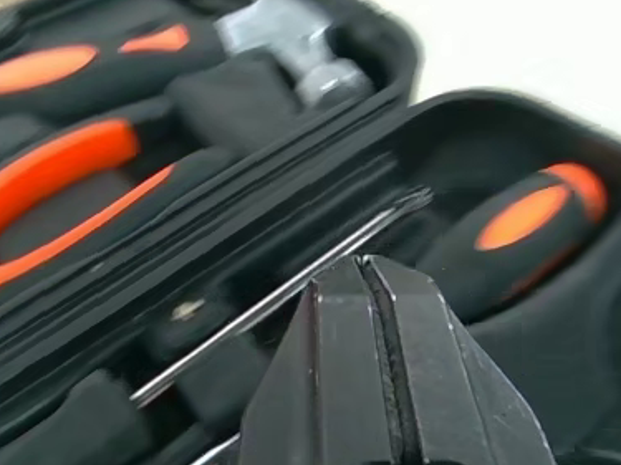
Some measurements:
Input: Would you say the surface at (x=212, y=20) lies more than 40 cm from where the camera is? Yes or no?
Output: No.
Input: Which one's further back, the surface at (x=111, y=209) or the surface at (x=307, y=444)?
Output: surface at (x=111, y=209)
Input: the surface at (x=504, y=277) or the surface at (x=368, y=442) nearer to camera
Output: surface at (x=368, y=442)
Input: The surface at (x=558, y=306) and the surface at (x=504, y=277): distance? (Unit: cm) Number only.
Output: 1.5
Input: What's the straight distance from the surface at (x=603, y=210) over to the surface at (x=111, y=209)? (Unit: cm) Number only.
Output: 12.7
Input: What depth would a depth sensor at the camera report for the surface at (x=603, y=210)? (Unit: cm) Number only.
Output: 16.9
